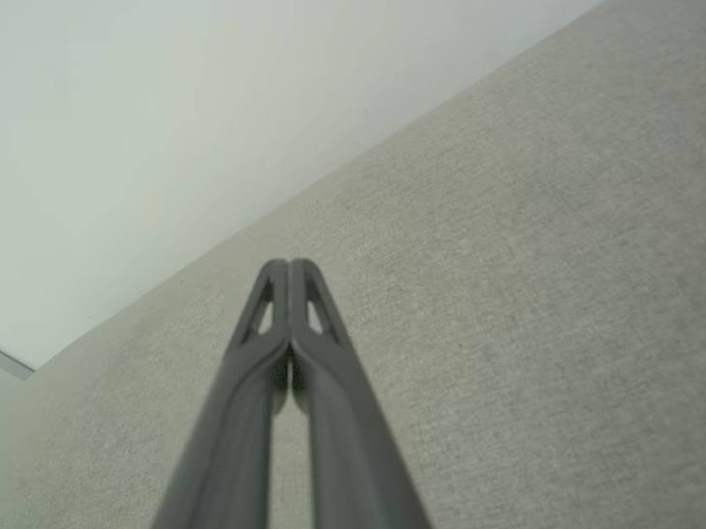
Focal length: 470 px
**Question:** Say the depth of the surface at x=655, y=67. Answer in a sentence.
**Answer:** In camera coordinates, the surface at x=655, y=67 has a depth of 30.4 centimetres.

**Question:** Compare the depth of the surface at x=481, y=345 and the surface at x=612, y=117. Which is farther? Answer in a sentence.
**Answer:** Between the surface at x=481, y=345 and the surface at x=612, y=117, the greater distance from the camera belongs to the surface at x=612, y=117.

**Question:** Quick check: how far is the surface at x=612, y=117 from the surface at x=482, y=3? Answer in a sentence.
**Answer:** The straight-line distance between the surface at x=612, y=117 and the surface at x=482, y=3 is 33.9 centimetres.

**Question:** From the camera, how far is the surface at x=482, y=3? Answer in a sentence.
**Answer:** The distance between the lens and the surface at x=482, y=3 is 55.6 centimetres.

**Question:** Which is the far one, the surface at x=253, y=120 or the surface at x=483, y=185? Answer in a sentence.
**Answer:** Between the surface at x=253, y=120 and the surface at x=483, y=185, the more distant from the lens is the surface at x=253, y=120.

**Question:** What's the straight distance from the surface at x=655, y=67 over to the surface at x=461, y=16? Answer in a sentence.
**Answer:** The direct distance between the surface at x=655, y=67 and the surface at x=461, y=16 works out to 31.7 centimetres.

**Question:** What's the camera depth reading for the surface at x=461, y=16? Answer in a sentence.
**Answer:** From where the picture was taken, the surface at x=461, y=16 is about 56.4 centimetres away.

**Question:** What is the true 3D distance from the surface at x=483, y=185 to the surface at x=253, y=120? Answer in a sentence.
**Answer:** The distance of the surface at x=483, y=185 from the surface at x=253, y=120 is about 41.4 centimetres.

